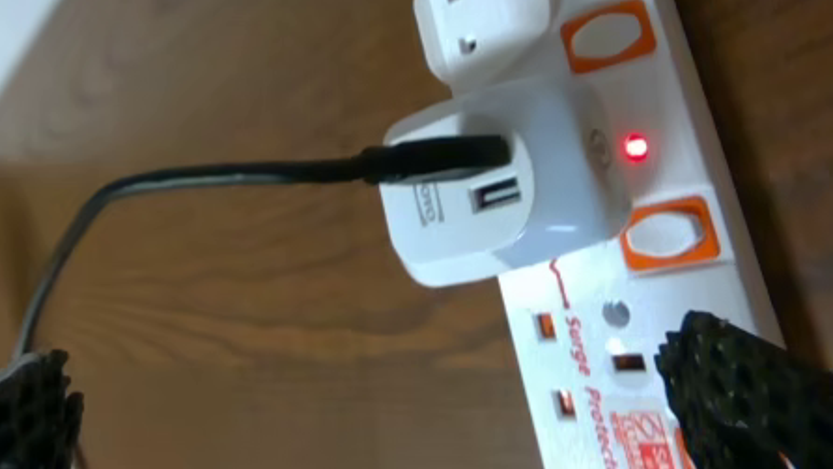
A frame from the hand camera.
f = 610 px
For this image, determine the depth of the small red light.
Answer: about 15.5 cm
Please say distance from gripper finger tip until the white adapter near (x=482, y=225).
Answer: about 6.9 cm
how about the small red light, up or down from the gripper's centerline in the gripper cam?
Answer: up
Work out how far left or right the small red light is from the claw.
Answer: right by 7.4 cm
